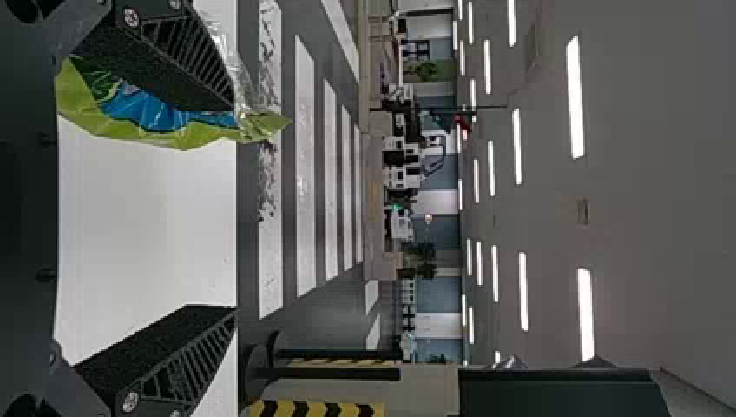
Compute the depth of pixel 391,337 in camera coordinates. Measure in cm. 1156.8
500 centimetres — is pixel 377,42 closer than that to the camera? No.
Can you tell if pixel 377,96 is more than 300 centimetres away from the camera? Yes.
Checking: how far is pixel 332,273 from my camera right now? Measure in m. 4.333
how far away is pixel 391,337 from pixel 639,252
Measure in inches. 376.1
